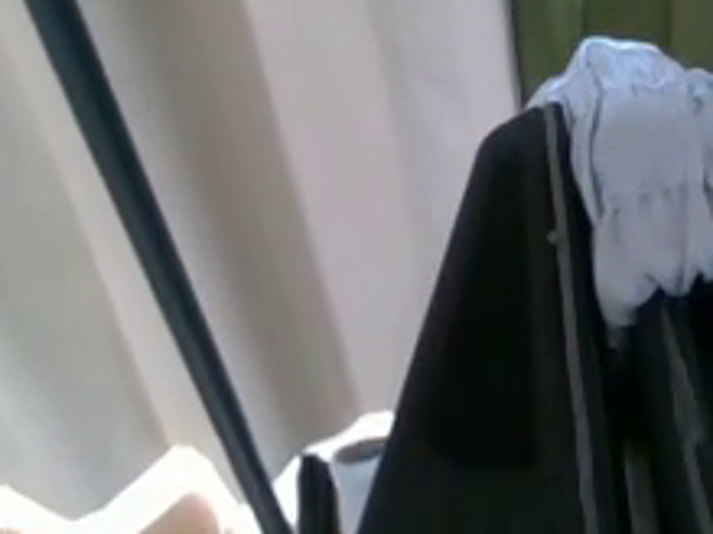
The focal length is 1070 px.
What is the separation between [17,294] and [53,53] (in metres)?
0.420

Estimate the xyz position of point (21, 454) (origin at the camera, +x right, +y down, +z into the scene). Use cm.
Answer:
(-30.2, 16.8, 105.1)

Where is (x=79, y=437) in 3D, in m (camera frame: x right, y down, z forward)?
(-0.248, 0.153, 1.039)

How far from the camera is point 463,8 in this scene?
0.660 meters

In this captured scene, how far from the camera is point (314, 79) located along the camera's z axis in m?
0.819

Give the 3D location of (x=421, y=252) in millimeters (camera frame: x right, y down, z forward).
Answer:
(55, -14, 909)

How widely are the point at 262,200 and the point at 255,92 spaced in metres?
0.098

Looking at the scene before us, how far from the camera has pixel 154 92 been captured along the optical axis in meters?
0.765

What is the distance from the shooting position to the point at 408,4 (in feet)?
2.250

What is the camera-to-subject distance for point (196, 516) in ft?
3.752

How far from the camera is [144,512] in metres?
1.149

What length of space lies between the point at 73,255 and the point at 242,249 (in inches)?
5.54

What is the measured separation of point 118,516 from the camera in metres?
1.138

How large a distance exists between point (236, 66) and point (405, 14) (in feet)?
0.546

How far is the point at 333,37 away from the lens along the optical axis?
2.574 feet

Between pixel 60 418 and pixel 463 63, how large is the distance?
0.527 m

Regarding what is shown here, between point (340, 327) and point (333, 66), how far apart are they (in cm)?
30.3

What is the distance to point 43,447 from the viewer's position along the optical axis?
3.375 ft
